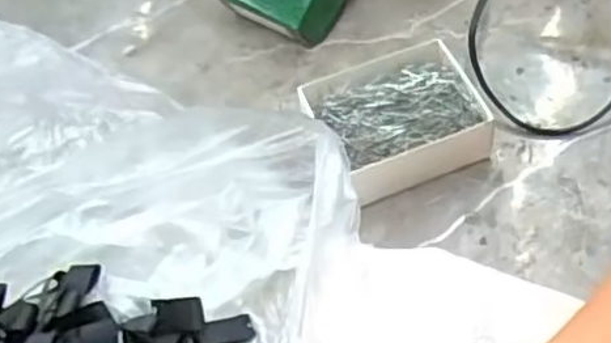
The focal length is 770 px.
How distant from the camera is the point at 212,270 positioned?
17.59 inches

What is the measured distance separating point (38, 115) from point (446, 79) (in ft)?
0.829

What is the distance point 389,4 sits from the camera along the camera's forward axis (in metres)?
0.577

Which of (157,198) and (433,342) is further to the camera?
(157,198)

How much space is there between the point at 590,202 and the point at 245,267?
21.0 centimetres

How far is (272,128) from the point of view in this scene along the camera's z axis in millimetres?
459

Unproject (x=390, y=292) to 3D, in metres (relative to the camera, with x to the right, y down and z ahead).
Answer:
(0.048, 0.068, 0.438)

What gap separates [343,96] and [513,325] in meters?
0.166

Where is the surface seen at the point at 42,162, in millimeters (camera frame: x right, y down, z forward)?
(-155, -6, 483)

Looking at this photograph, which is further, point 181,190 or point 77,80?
point 77,80

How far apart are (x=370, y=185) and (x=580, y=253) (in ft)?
0.422

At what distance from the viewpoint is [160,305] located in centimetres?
43.2

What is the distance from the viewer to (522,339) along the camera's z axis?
411 millimetres

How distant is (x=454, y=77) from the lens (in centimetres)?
47.6

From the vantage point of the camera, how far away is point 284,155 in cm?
45.7

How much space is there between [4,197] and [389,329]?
23.0cm

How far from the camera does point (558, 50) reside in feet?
1.749

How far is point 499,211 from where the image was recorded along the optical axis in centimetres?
46.0

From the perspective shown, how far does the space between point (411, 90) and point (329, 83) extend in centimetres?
5.2

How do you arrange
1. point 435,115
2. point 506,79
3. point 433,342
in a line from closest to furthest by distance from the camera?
point 433,342 → point 435,115 → point 506,79

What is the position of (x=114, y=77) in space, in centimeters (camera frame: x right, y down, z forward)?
(-12.9, -6.4, 54.2)

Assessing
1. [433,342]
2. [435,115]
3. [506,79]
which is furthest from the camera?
[506,79]

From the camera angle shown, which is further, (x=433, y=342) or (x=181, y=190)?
(x=181, y=190)
